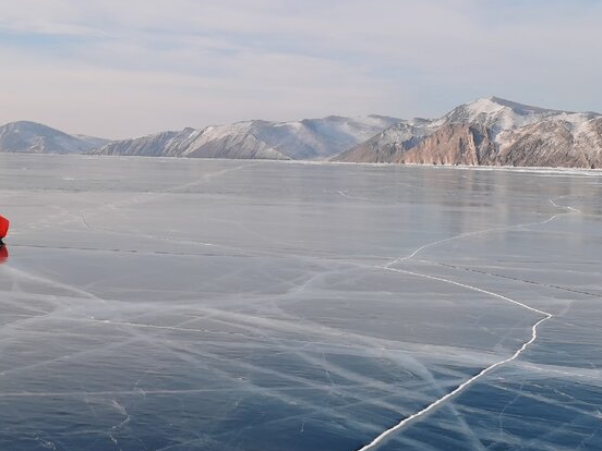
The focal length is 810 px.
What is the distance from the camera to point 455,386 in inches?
363

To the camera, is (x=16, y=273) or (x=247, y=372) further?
(x=16, y=273)

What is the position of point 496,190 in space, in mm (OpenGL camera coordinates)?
(15155, 2785, -65784)

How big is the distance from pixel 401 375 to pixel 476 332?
2.84 metres

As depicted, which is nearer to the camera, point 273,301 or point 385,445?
point 385,445

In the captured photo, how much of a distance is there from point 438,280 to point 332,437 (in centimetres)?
975

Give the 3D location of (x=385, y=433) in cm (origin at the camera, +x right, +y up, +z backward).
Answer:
(74, -189, -752)

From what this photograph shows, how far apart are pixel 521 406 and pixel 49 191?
4219 centimetres

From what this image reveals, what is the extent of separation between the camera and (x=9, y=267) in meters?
16.6

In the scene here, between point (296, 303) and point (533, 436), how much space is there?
6.45 metres

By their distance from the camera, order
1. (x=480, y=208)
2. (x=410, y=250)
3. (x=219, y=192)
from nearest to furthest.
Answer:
(x=410, y=250), (x=480, y=208), (x=219, y=192)

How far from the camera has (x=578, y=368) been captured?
10.2m

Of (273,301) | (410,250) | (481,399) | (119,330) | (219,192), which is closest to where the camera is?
(481,399)

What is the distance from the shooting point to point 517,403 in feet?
28.2

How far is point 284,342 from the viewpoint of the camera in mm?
10844

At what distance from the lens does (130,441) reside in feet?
22.4

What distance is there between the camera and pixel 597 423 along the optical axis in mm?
8110

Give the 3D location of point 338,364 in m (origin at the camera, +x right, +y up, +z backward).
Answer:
(0.43, -1.68, -9.91)

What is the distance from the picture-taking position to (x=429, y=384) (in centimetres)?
925

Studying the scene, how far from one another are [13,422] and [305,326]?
551 centimetres

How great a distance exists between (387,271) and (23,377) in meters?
10.3

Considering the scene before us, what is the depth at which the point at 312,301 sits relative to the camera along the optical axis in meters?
13.9
